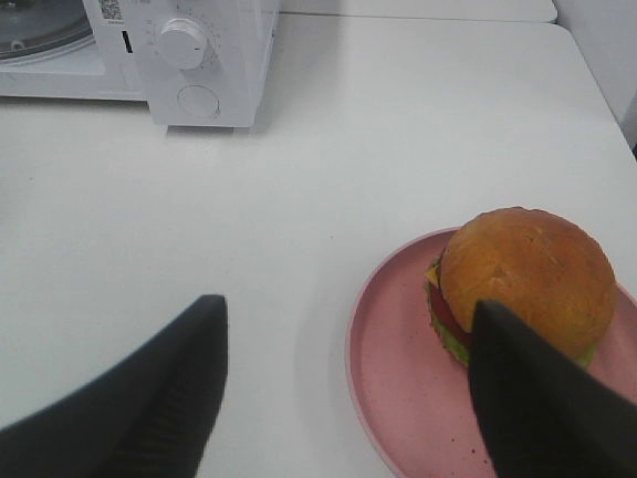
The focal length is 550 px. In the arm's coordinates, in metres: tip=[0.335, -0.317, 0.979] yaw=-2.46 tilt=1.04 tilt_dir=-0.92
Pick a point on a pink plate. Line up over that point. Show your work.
Pink plate: at (393, 384)
Going straight down, the gripper lands: below the picture
Gap right in the picture ≈ 0.038 m
Gap up in the picture ≈ 0.069 m
Picture right, in the arm's axes = (cos(yaw), sin(yaw)) = (cos(-2.46), sin(-2.46)) = (-0.777, -0.630)
Picture up, in the arm's axes = (-sin(yaw), cos(yaw)) = (0.630, -0.777)
Move = gap right × picture right + gap up × picture up = 0.038 × (-0.777, -0.630) + 0.069 × (0.630, -0.777) = (0.014, -0.078) m
New position = tip + move = (0.335, -0.317) + (0.014, -0.078) = (0.349, -0.395) m
Length of the move = √(0.014² + (-0.078)²) = 0.079 m
Lined up before moving (within 0.02 m)? 0.079 ≥ 0.02, so no
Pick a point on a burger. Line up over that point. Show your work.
Burger: at (525, 280)
Going straight down, the gripper lands: below the picture
Gap right in the picture ≈ 0.099 m
Gap up in the picture ≈ 0.093 m
Picture right, in the arm's axes = (cos(yaw), sin(yaw)) = (cos(-2.46), sin(-2.46)) = (-0.777, -0.630)
Picture up, in the arm's axes = (-sin(yaw), cos(yaw)) = (0.630, -0.777)
Move = gap right × picture right + gap up × picture up = 0.099 × (-0.777, -0.630) + 0.093 × (0.630, -0.777) = (-0.018, -0.135) m
New position = tip + move = (0.335, -0.317) + (-0.018, -0.135) = (0.317, -0.452) m
Length of the move = √((-0.018)² + (-0.135)²) = 0.136 m
Lined up before moving (within 0.02 m)? 0.136 ≥ 0.02, so no
